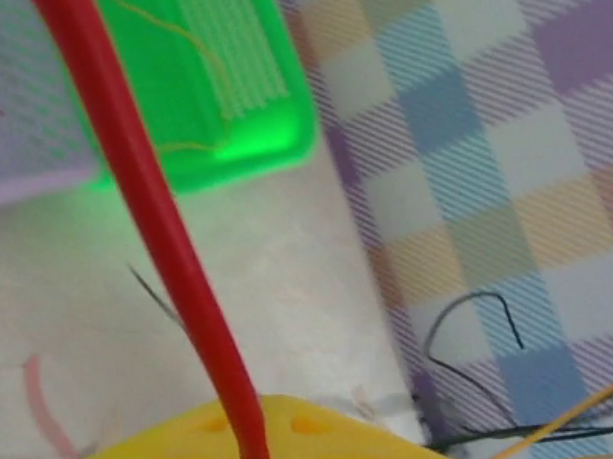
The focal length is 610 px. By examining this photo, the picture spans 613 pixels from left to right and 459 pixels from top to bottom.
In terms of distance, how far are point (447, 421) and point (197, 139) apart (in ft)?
1.643

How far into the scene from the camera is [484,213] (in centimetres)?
75.0

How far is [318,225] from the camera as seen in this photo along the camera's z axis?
682 millimetres

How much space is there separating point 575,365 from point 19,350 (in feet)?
1.974

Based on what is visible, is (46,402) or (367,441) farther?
(46,402)

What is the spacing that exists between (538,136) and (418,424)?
35.8 cm

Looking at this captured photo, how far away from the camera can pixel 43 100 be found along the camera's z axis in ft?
1.186

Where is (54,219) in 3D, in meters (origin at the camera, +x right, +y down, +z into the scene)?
(-0.177, -0.007, 0.413)

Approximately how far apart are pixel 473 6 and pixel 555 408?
1.579 feet

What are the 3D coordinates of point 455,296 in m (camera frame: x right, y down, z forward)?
(0.185, 0.083, 0.783)

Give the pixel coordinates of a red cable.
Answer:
(102, 80)

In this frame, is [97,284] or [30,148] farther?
[97,284]

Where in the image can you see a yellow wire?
(147,16)

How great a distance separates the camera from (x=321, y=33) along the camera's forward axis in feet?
2.749

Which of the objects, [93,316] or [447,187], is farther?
[447,187]

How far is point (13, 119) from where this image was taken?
0.382 metres

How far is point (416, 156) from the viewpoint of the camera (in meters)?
0.786

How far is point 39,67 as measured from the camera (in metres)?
0.357

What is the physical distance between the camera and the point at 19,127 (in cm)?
38.0
